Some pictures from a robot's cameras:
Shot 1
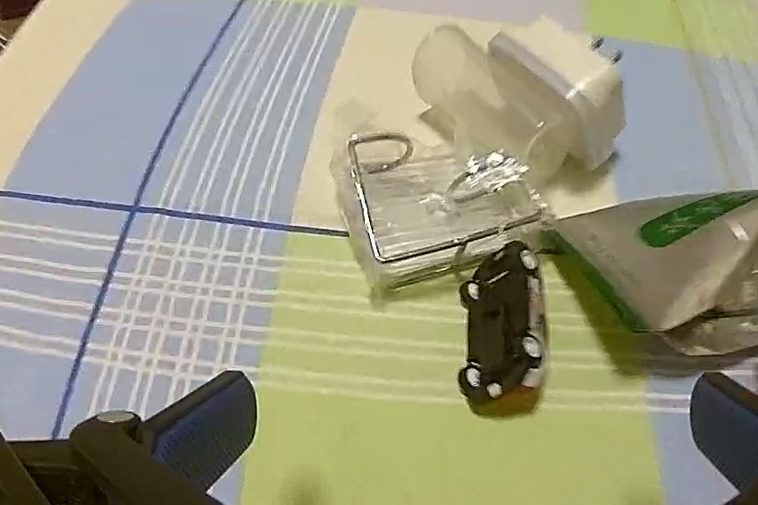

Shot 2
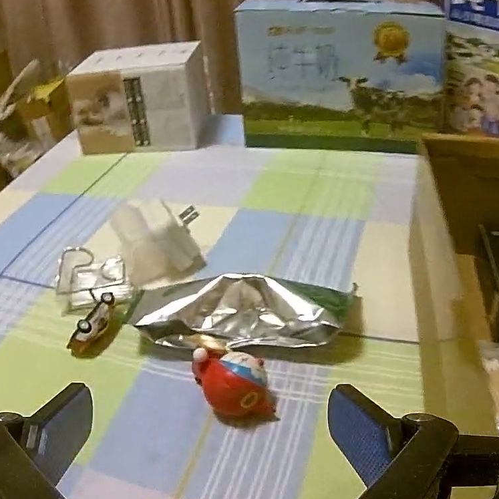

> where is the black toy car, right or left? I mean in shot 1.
Right.
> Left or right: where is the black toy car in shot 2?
Left.
